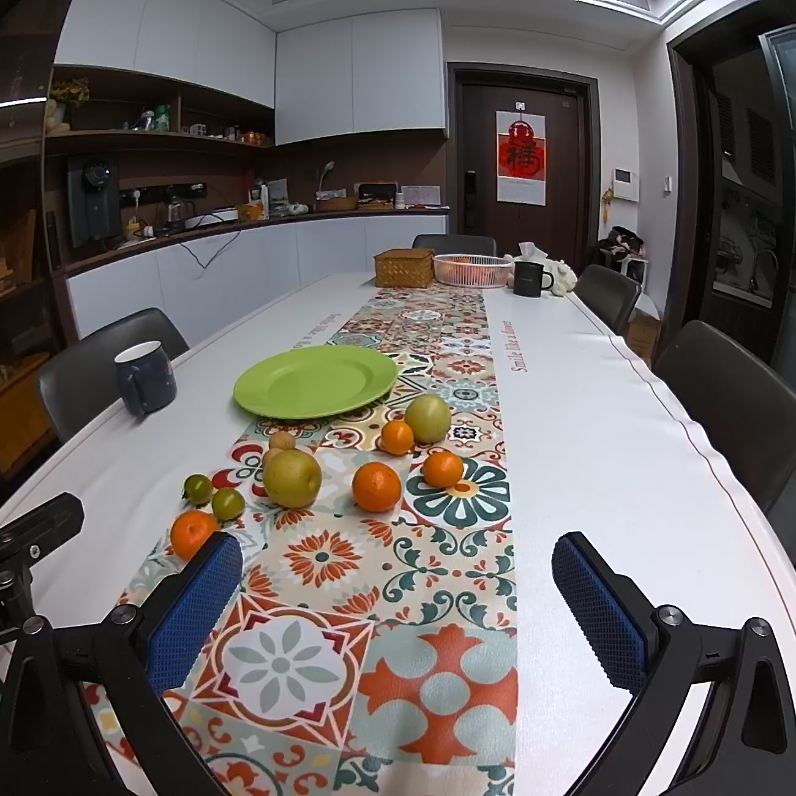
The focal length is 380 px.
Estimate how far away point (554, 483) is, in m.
0.331
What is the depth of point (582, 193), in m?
1.984
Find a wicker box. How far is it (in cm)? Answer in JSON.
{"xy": [397, 266], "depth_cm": 105.0}
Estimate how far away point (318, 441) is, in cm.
39.9
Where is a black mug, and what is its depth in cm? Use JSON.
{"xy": [529, 275], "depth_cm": 97.0}
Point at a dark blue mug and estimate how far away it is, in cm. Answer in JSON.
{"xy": [145, 374], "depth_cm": 43.7}
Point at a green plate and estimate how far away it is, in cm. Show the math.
Pixel: (318, 379)
Opposite edges: (234, 393), (396, 370)
Apparent size = √((396 − 234)² + (393 − 370)²) = 164 px
True size ≈ 21.9 cm
Distance from the camera = focal length × true size / apparent size = 380 × 21.9 / 164 = 50.7 cm
